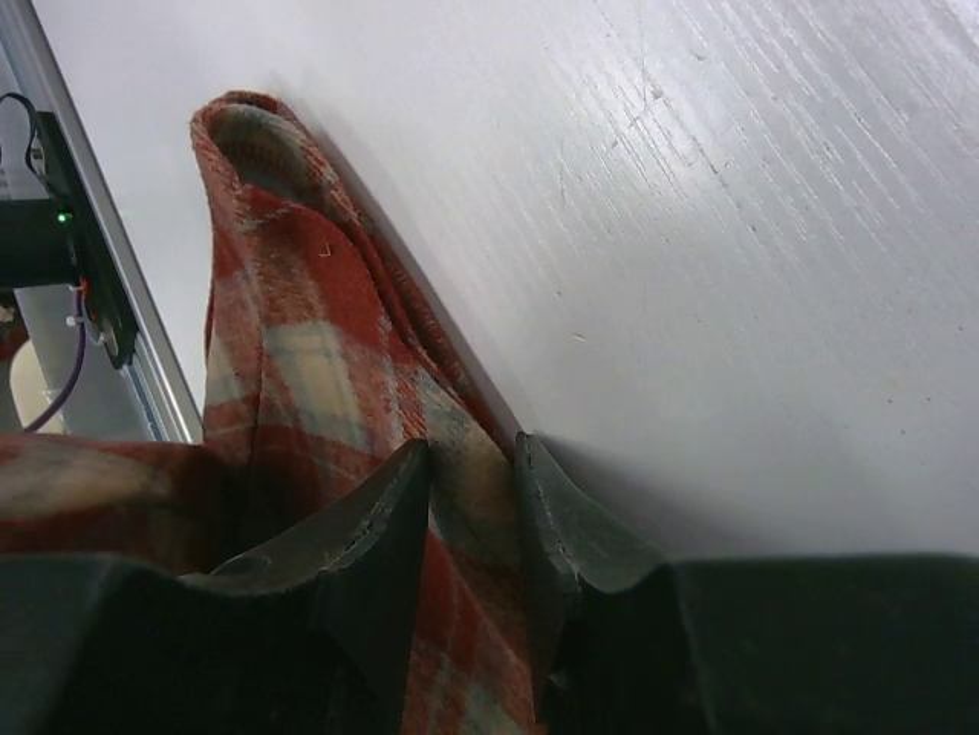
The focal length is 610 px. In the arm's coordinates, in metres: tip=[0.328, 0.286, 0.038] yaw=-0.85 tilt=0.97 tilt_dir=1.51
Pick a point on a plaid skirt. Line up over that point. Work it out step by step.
Plaid skirt: pixel (323, 385)
Where the gripper would land: (471, 450)
Gap right in the image ≈ -0.052 m
Gap up in the image ≈ 0.008 m
Image right, in the arm's axes = (cos(yaw), sin(yaw)) = (cos(-0.85), sin(-0.85)) = (0.660, -0.751)
Image up, in the arm's axes = (-sin(yaw), cos(yaw)) = (0.751, 0.660)
Move = gap right * image right + gap up * image up = -0.052 * (0.660, -0.751) + 0.008 * (0.751, 0.660) = (-0.028, 0.044) m
Target = tip + move = (0.328, 0.286) + (-0.028, 0.044) = (0.300, 0.330) m
Length of the move = sqrt((-0.028)^2 + 0.044^2) = 0.052 m
Lined up to begin with (within 0.02 m)? 0.052 >= 0.02, so no
